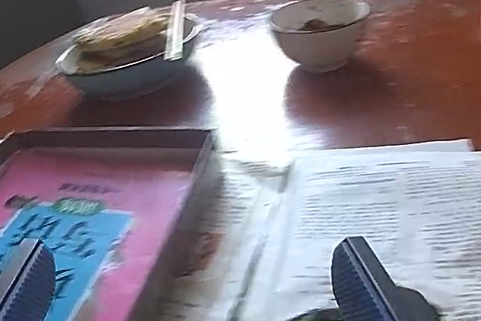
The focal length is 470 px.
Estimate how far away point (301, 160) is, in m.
0.38
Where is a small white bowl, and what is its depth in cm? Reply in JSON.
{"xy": [322, 50], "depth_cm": 47.1}
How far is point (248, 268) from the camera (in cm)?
29.2
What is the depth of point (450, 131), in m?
0.36
